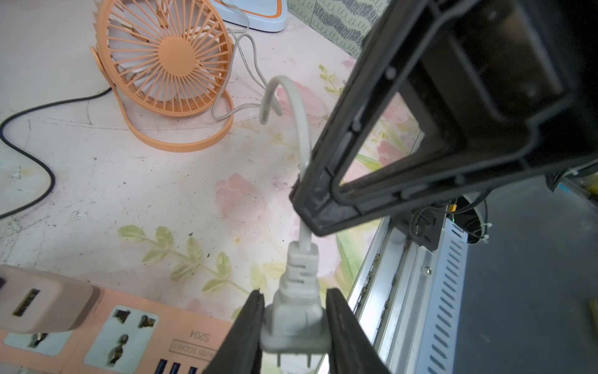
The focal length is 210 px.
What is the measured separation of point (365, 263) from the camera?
10.44 inches

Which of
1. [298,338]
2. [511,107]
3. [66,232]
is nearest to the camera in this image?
[511,107]

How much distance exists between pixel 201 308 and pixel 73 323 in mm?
86

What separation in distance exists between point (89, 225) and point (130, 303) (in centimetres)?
9.8

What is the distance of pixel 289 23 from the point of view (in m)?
0.52

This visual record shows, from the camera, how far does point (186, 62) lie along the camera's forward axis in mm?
234

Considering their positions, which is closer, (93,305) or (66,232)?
(93,305)

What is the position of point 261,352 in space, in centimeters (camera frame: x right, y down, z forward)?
(-1.4, 6.5, 8.6)

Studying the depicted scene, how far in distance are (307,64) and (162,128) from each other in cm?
31.2

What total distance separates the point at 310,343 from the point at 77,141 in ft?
1.05

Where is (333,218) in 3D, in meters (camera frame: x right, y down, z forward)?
(0.012, 0.011, 0.067)

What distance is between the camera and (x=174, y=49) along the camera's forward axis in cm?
22.0

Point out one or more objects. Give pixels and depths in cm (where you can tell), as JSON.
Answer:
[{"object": "white two-pin plug", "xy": [295, 318], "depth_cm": 8.2}, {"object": "grey-white cord", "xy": [302, 136]}]

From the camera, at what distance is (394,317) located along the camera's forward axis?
0.787 ft

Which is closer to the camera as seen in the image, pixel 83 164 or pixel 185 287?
pixel 185 287

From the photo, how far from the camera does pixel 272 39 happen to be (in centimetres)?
45.8

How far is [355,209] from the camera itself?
6.7cm

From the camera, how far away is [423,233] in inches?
11.69
